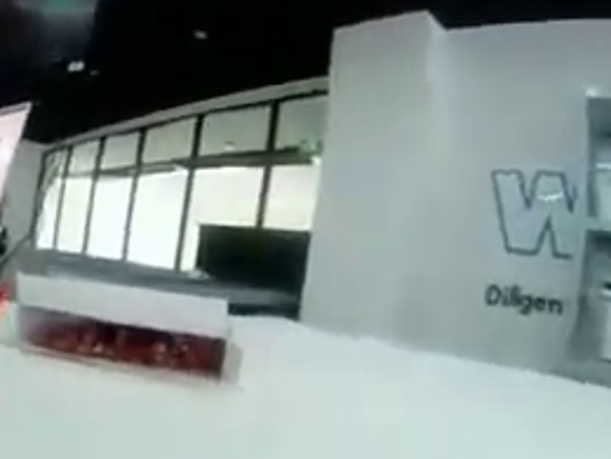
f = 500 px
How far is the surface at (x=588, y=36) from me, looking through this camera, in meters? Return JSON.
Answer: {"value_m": 2.417}
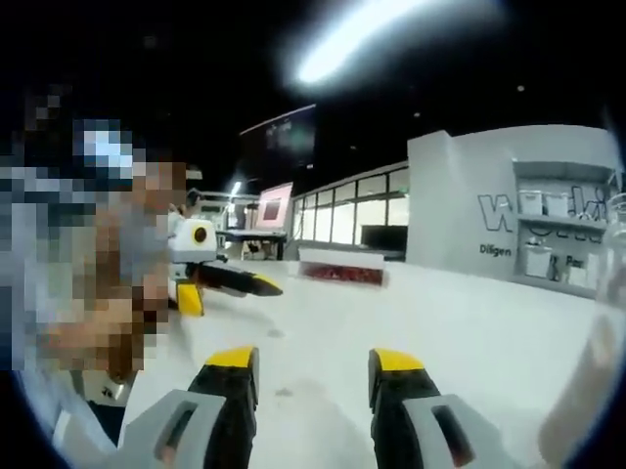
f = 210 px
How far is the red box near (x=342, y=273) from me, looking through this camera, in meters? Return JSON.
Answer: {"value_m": 0.576}
